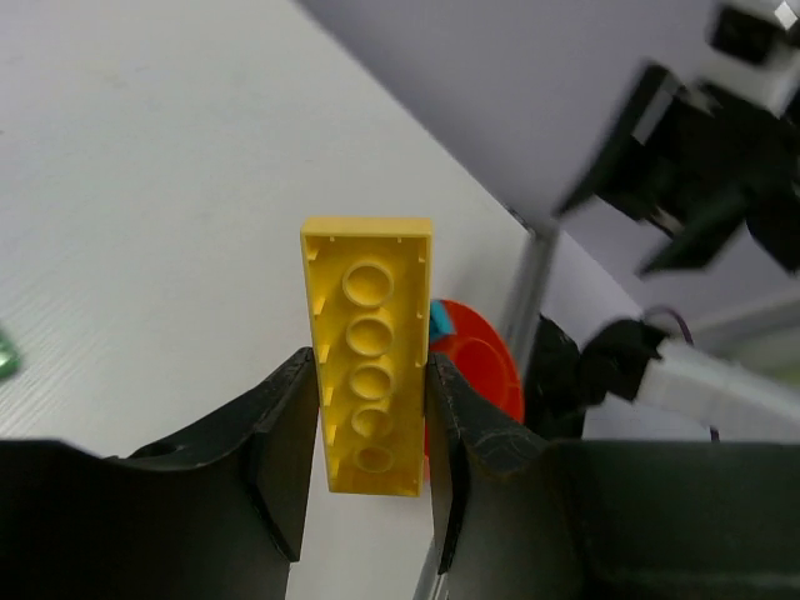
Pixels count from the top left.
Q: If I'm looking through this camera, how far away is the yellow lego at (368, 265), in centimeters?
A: About 12.8 centimeters
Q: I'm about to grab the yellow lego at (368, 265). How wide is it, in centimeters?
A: About 3.2 centimeters
